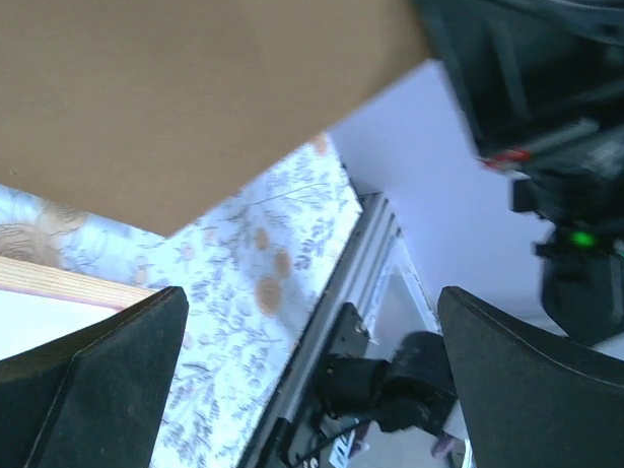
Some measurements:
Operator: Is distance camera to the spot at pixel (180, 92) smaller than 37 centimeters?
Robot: Yes
